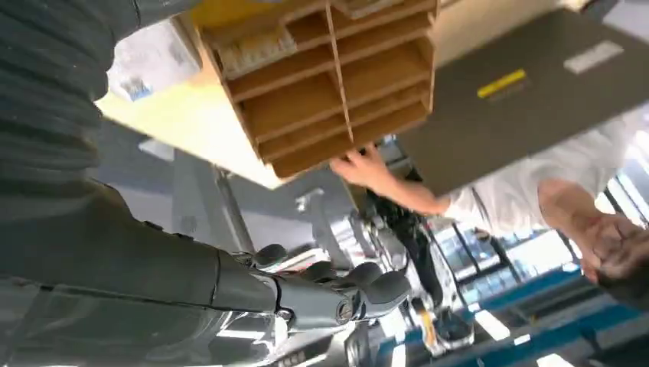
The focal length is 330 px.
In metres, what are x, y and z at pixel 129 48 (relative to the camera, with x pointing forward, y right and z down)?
(0.270, -0.160, -0.114)

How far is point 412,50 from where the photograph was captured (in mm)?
364

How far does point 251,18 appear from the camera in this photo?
0.26 m

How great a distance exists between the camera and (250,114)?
34.2cm

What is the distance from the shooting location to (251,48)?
250mm

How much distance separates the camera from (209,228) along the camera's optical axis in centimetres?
153.9

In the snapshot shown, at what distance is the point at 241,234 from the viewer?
2140 millimetres

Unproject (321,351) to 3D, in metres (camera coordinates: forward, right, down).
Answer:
(7.149, -0.063, 3.588)

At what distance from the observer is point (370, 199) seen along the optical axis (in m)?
2.21

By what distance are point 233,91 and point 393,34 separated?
0.16 meters

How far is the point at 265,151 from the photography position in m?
0.36

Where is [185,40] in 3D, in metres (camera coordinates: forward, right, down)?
(0.294, -0.124, -0.131)

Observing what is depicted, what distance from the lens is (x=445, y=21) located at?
19.47 inches
